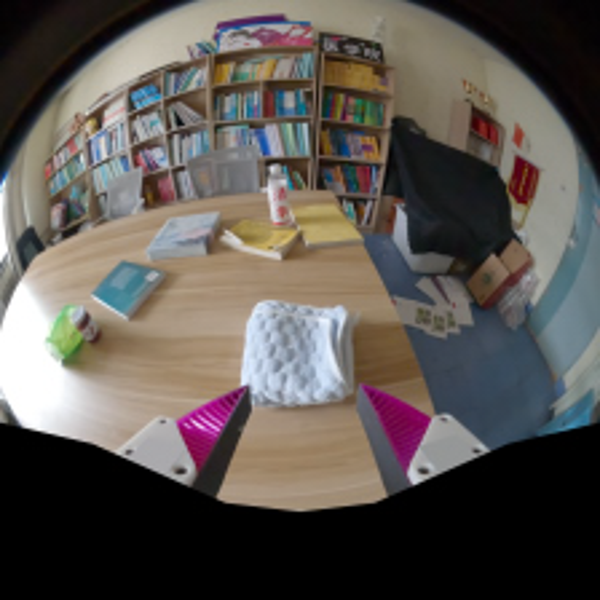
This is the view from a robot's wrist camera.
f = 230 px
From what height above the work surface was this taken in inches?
About 15.0 inches
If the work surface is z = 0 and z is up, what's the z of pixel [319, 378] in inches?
About 2.5 inches
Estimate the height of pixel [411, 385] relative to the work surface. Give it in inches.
About 0.0 inches
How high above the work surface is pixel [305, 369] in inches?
About 2.4 inches
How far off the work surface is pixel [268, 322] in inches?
About 2.8 inches
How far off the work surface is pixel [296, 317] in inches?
About 2.5 inches
